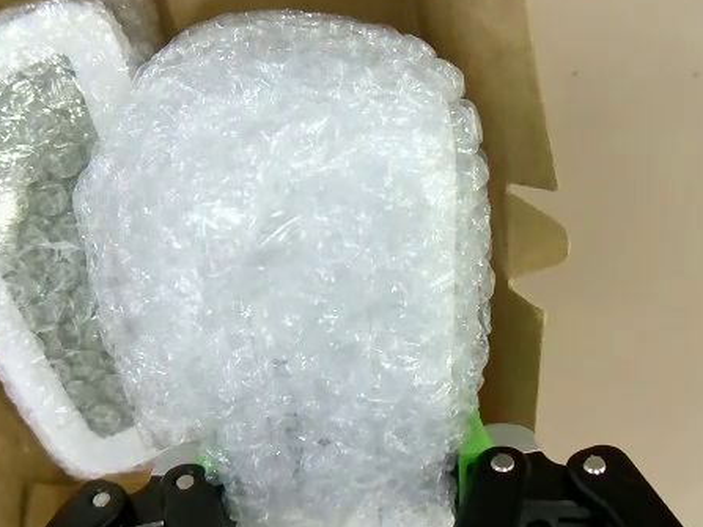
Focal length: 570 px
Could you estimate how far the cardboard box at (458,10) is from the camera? 5.2 in
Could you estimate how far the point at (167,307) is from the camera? 3.8 in
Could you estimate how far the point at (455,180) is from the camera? 3.8 in
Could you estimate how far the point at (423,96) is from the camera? 3.6 in
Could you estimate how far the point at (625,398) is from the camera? 10.1 in
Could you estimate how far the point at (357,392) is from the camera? 4.0 in
